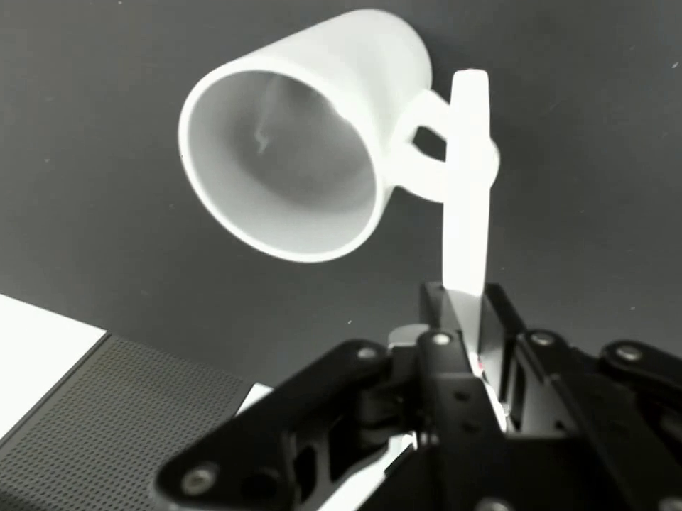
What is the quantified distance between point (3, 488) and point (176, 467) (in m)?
0.943

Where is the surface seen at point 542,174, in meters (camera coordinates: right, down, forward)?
(0.119, -0.048, 0.302)

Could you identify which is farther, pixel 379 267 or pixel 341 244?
pixel 379 267

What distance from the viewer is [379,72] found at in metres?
0.213

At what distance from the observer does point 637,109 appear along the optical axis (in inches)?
10.35

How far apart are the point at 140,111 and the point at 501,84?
0.818 feet

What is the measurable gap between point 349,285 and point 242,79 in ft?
0.750

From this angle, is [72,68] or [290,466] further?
[72,68]

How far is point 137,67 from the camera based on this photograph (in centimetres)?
35.6

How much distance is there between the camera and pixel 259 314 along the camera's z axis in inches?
18.58

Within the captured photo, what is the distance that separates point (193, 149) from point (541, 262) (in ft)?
0.772

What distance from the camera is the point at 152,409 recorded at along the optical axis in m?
0.943

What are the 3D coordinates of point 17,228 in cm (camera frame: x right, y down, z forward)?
(-30.8, -2.6, 51.7)

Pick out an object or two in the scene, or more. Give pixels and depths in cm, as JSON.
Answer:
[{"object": "spoon handle", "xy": [467, 177], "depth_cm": 15.6}, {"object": "mug cup", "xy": [368, 72], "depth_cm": 20.6}]

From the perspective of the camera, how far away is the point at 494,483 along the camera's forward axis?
73 mm

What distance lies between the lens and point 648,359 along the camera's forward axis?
114mm

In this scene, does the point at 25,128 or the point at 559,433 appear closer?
the point at 559,433

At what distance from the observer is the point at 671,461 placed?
0.248 feet
